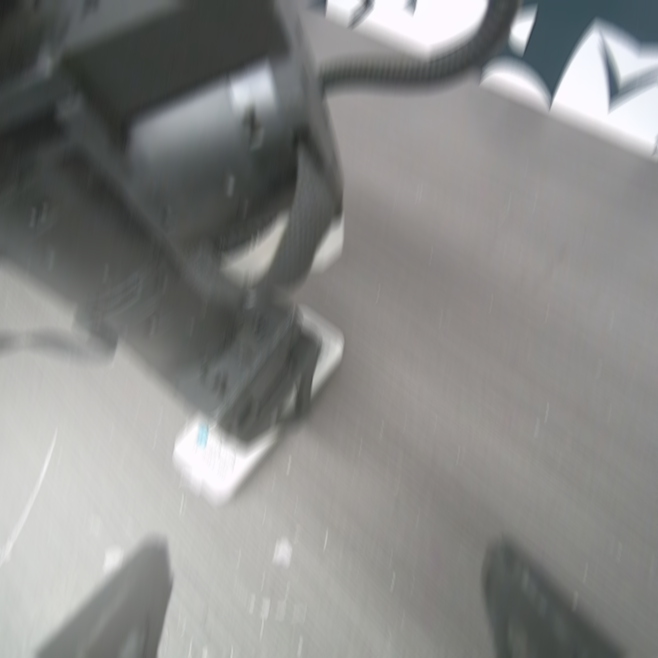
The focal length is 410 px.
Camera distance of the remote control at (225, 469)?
Approx. 25.6 cm.
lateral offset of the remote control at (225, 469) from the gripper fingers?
Left by 6.1 cm.
